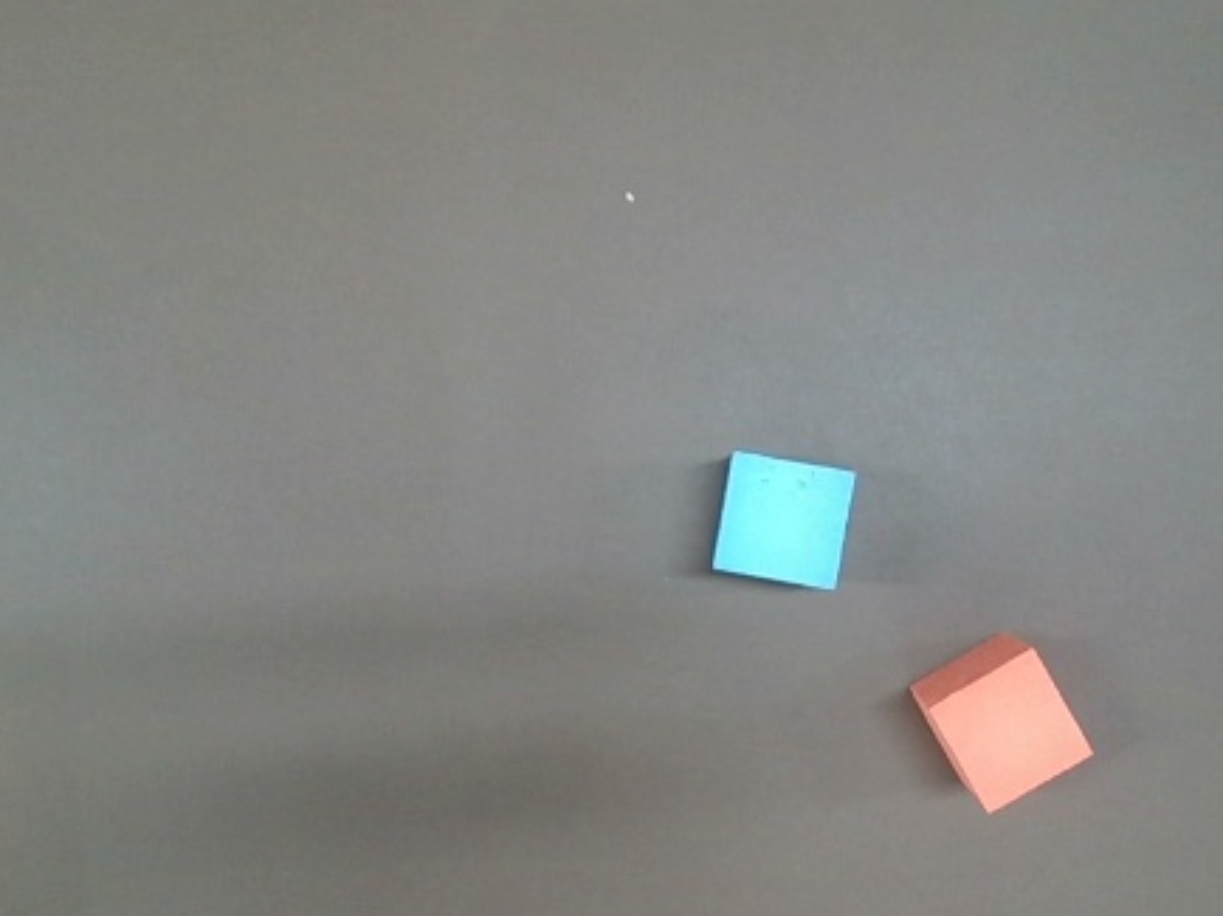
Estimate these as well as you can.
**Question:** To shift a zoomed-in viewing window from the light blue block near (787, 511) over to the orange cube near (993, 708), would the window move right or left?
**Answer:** Right

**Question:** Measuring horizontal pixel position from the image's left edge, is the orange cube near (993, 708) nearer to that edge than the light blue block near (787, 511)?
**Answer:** No

